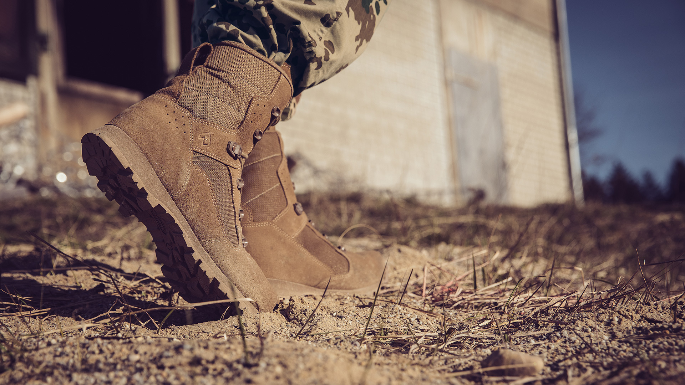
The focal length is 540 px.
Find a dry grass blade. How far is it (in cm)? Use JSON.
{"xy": [375, 301], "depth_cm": 53.9}
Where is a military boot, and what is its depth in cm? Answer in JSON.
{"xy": [194, 168], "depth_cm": 63.5}
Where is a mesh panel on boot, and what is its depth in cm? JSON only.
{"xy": [227, 86], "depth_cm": 63.9}
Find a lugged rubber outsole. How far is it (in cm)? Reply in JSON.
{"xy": [156, 216], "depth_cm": 59.8}
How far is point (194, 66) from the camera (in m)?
0.649
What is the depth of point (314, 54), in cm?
67.6
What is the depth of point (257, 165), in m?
0.721
